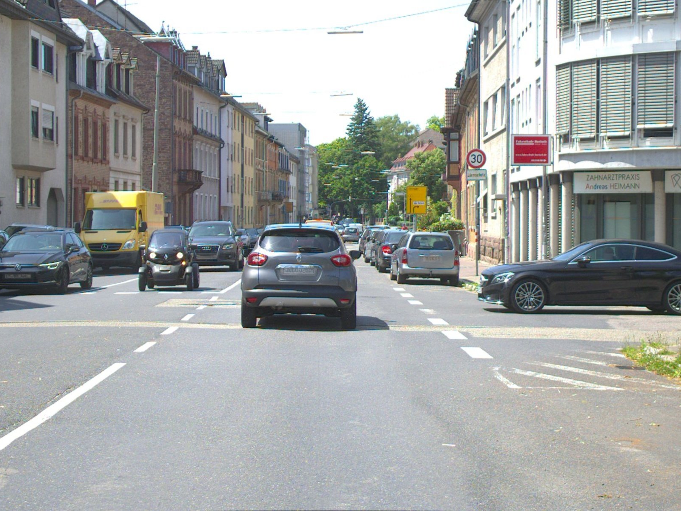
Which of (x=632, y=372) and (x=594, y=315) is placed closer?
(x=632, y=372)

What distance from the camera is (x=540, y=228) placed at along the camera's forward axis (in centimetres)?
4579

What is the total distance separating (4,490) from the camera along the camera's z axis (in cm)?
827

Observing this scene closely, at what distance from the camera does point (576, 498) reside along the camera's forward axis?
27.3 ft

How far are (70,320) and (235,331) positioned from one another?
3422 mm

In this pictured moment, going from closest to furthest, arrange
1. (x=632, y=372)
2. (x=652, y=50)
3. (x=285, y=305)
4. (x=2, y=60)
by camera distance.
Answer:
(x=632, y=372) → (x=285, y=305) → (x=652, y=50) → (x=2, y=60)

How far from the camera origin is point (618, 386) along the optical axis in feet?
46.0

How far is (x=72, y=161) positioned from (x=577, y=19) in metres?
34.1

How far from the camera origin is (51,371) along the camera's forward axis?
14.6 meters

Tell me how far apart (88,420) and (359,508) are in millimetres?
3882

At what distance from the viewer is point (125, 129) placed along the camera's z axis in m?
76.4

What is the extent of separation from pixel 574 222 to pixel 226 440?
87.6 feet

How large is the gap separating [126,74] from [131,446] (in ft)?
226

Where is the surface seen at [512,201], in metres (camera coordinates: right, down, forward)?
(6.11, -1.92, 51.94)

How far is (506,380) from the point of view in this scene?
14.4m

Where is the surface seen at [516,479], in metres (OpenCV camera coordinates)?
(1.06, 1.34, 8.85)

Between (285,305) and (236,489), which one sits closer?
(236,489)

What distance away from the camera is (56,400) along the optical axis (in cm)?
1227

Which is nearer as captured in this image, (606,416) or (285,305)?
(606,416)

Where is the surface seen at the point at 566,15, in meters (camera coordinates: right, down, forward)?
(5.77, -6.08, 37.24)

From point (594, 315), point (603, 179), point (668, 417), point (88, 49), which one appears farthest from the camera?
point (88, 49)

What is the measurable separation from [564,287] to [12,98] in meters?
33.8

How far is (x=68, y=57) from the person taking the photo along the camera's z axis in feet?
202
